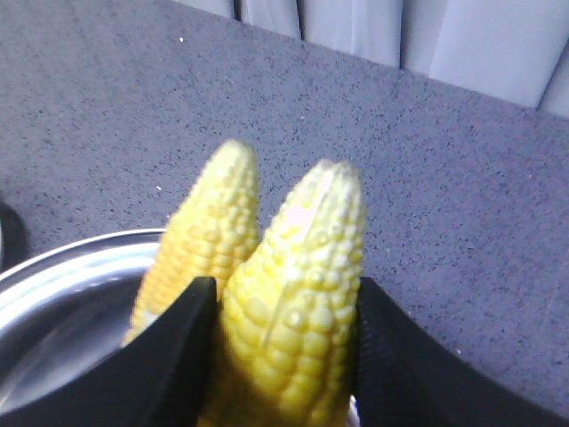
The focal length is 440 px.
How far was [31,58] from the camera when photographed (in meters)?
0.56

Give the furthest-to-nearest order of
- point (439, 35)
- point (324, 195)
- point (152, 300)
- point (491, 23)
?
1. point (439, 35)
2. point (491, 23)
3. point (152, 300)
4. point (324, 195)

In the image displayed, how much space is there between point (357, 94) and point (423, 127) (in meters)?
0.08

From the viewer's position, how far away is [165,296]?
6.24 inches

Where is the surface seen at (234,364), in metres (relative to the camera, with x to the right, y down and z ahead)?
(-0.011, 0.034, 0.101)

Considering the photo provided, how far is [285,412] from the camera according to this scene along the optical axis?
0.321ft

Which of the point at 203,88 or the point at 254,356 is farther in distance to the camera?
the point at 203,88

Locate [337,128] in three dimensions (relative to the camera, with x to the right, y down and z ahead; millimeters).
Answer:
(53, -85, 440)

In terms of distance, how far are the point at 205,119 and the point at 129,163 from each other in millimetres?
90

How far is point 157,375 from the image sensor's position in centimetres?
7.2

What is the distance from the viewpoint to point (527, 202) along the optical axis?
1.213ft

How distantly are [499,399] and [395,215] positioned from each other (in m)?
0.32

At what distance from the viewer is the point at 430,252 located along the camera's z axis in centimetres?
35.3

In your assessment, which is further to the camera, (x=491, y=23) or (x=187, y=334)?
(x=491, y=23)

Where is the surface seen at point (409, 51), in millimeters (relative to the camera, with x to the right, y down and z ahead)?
(123, -160, 435)

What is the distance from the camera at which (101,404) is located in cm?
6.3

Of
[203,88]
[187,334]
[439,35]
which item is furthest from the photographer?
[203,88]

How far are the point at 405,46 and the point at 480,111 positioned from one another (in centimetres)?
9.5

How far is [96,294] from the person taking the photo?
0.23 metres

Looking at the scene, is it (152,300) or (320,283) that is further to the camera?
(152,300)

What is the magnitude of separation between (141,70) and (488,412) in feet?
1.77

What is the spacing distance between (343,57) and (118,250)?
35.3cm

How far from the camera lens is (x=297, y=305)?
0.10 meters
